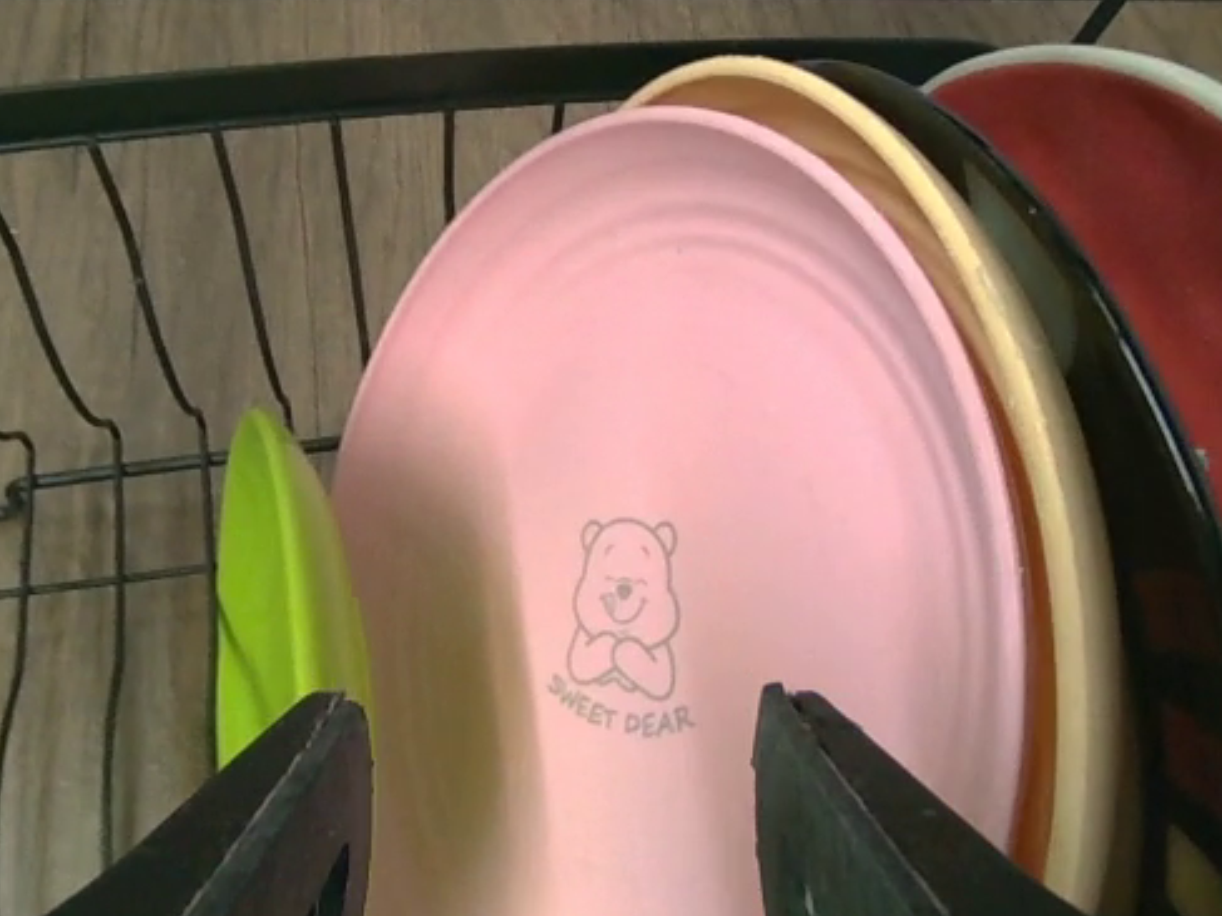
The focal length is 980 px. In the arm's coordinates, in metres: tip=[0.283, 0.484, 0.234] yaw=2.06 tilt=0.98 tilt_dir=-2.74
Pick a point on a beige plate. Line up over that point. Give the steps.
Beige plate: pixel (879, 156)
Going straight down, the gripper lands at: (476, 875)
Error right in the picture ≈ 0.046 m
Error up in the picture ≈ 0.085 m
Picture right, in the arm's axes = (cos(yaw), sin(yaw)) = (cos(2.06), sin(2.06)) = (-0.470, 0.883)
Picture up, in the arm's axes = (-sin(yaw), cos(yaw)) = (-0.883, -0.470)
Move = error right · picture right + error up · picture up = 0.046 · (-0.470, 0.883) + 0.085 · (-0.883, -0.470) = (-0.097, 0.001) m
Goal = tip + move = (0.283, 0.484) + (-0.097, 0.001) = (0.186, 0.485) m
Distance to move = √((-0.097)² + 0.001²) = 0.097 m
Lined up before the move (within 0.02 m)? 0.097 ≥ 0.02, so no
